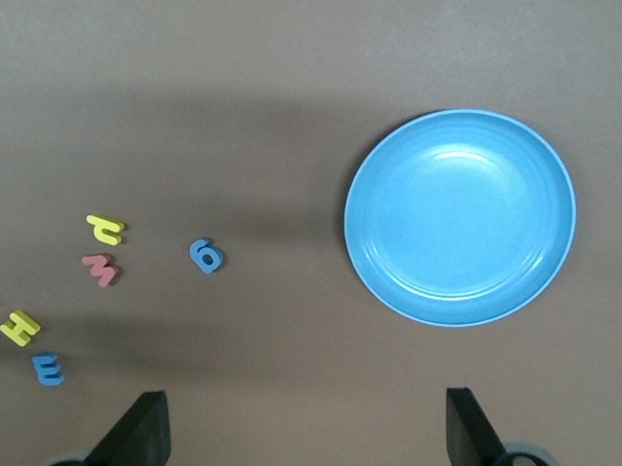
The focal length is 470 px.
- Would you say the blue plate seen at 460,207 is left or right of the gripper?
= right
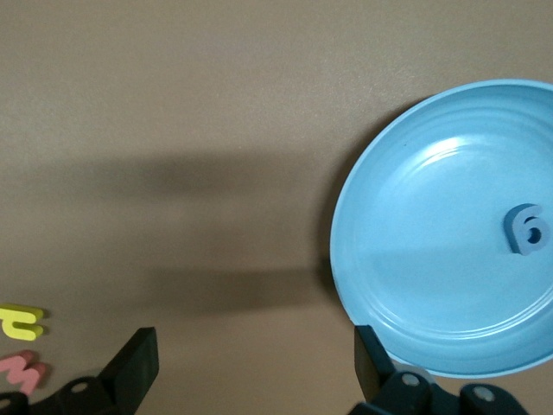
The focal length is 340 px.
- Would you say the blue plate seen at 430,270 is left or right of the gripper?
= right
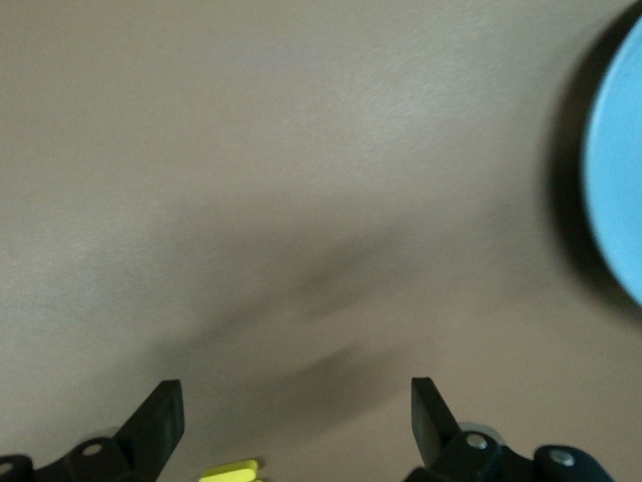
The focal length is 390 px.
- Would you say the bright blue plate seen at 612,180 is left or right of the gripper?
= right
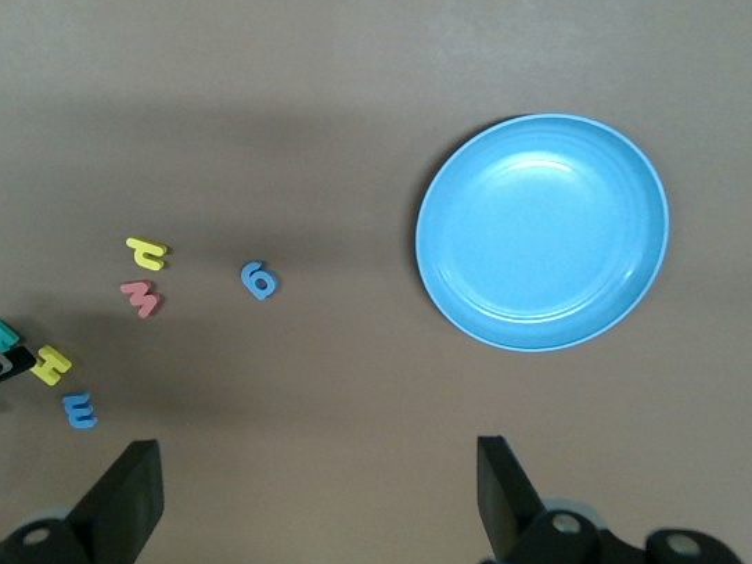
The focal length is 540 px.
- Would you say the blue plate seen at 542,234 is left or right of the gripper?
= right
